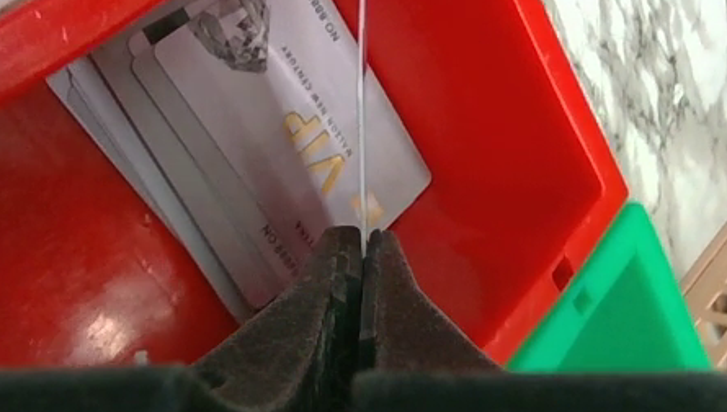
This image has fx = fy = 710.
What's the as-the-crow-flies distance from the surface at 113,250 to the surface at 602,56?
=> About 0.220 m.
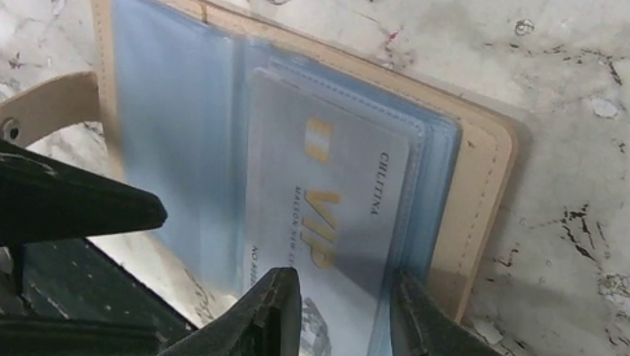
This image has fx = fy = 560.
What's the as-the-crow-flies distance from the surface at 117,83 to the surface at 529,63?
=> About 0.149 m.
